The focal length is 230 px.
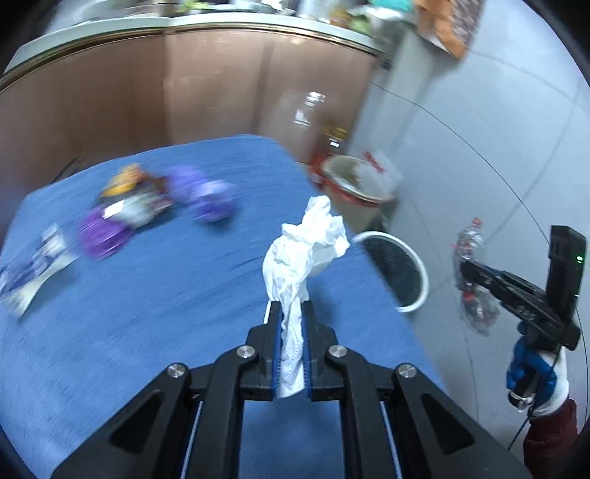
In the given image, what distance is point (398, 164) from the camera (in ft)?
2.666

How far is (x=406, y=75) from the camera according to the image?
569 mm

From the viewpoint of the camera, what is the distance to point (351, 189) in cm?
69.6

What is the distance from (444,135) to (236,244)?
70.7 cm

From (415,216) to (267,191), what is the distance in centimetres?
60.2

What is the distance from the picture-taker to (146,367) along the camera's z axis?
0.478 feet

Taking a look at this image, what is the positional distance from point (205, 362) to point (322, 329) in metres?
0.128

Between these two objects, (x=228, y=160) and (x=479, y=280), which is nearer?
(x=479, y=280)

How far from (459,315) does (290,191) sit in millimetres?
518

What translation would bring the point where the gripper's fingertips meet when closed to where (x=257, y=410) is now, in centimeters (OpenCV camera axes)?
(-2.8, 9.7, 1.7)

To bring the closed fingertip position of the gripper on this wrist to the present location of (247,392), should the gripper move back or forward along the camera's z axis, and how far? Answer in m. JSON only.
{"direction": "back", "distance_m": 0.068}

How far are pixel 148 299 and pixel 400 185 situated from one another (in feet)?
2.902

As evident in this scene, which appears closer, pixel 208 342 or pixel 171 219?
pixel 208 342

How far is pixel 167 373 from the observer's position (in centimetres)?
5.9

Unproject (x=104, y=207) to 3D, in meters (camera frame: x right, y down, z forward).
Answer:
(-0.219, -0.047, 0.194)

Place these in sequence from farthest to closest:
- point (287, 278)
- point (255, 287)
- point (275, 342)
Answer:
1. point (255, 287)
2. point (287, 278)
3. point (275, 342)

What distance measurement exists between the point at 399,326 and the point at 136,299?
277mm

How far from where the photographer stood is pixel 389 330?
21.4cm

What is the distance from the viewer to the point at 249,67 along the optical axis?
710mm

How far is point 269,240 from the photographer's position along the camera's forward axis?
25.9 cm

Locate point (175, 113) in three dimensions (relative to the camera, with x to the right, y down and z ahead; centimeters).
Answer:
(-55.9, -64.5, 84.4)

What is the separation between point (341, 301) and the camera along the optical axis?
0.227m

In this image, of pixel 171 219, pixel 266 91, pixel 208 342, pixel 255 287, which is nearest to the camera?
pixel 208 342

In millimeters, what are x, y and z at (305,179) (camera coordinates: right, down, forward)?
(23, -109, 350)

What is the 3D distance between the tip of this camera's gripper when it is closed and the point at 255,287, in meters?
0.096

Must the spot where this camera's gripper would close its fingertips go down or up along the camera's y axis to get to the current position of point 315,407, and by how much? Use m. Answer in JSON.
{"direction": "down", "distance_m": 0.100}
